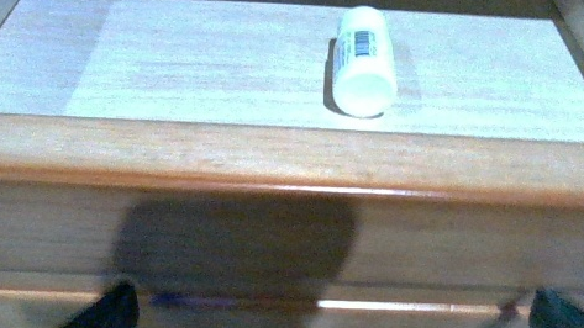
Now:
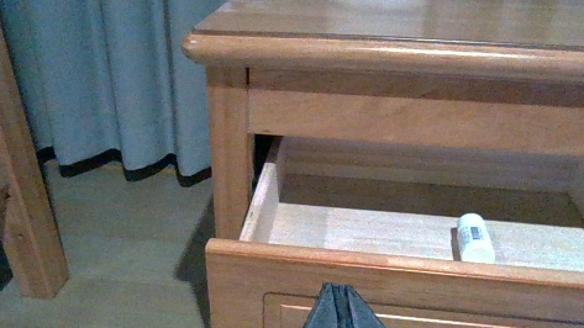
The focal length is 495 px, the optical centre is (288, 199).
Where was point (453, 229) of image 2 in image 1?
[332, 41]
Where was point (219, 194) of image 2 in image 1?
out of view
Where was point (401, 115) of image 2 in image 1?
out of view
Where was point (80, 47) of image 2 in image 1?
out of view
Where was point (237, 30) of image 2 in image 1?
out of view
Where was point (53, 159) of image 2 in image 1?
out of view
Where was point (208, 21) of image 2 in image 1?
out of view
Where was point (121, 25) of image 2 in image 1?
out of view
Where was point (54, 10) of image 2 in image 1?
out of view
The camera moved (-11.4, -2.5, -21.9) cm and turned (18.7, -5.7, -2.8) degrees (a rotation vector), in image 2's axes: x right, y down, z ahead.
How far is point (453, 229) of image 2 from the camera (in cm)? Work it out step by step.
Same point in image 1: (332, 41)
Lens distortion: small
Corrected for the turn = (332, 41) rotated by (-18.7, 5.7, 2.8) degrees = (383, 210)
Parallax in x = 383 − 453 = -70 px
Pixels from centre = 383 − 288 = 95 px
Depth = (focal length × move right − pixels from centre × move ahead) / parallax = (495 × (-11.4) − 95 × (-21.9)) / (-70) = (-5643 − (-2080.5)) / (-70) = -3562.5 / (-70) = 50.9 cm
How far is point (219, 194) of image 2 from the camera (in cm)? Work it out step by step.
Same point in image 1: out of view, so can't triangulate
Estimated depth ≈ 48.3 cm
